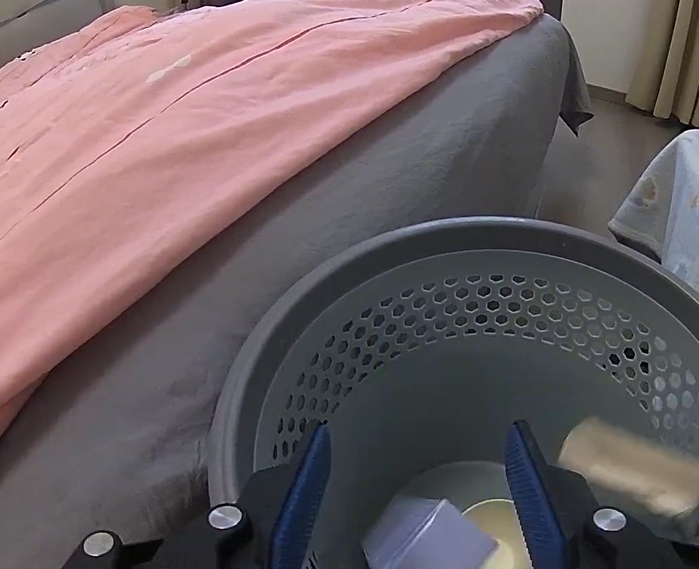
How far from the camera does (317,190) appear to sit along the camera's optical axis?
283 millimetres

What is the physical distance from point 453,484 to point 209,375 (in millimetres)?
284

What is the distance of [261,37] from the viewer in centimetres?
40.1

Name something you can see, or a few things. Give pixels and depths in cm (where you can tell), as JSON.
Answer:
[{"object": "grey perforated bin", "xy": [487, 247], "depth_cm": 25.5}, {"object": "pink cover", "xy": [144, 147], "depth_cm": 25.9}, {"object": "lilac box", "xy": [429, 562]}, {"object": "cream cup", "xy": [504, 544]}]

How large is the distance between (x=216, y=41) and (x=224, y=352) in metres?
0.341

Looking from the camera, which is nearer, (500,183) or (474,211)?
(474,211)

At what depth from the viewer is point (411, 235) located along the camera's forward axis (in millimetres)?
248

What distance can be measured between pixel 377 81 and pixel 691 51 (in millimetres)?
1731

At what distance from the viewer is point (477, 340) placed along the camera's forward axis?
0.297 m

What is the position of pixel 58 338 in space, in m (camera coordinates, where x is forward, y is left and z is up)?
(0.172, 0.137, -0.020)

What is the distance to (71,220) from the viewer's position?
0.702ft

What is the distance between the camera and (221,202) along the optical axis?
24.0cm

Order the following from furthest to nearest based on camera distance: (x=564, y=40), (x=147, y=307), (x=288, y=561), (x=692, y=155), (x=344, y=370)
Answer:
(x=564, y=40), (x=692, y=155), (x=344, y=370), (x=147, y=307), (x=288, y=561)

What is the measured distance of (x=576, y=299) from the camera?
0.824ft

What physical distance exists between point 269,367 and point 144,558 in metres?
0.134

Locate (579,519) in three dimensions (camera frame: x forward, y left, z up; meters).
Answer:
(0.067, -0.044, -0.045)

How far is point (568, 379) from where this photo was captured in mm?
281

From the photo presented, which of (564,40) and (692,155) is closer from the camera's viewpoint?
(692,155)
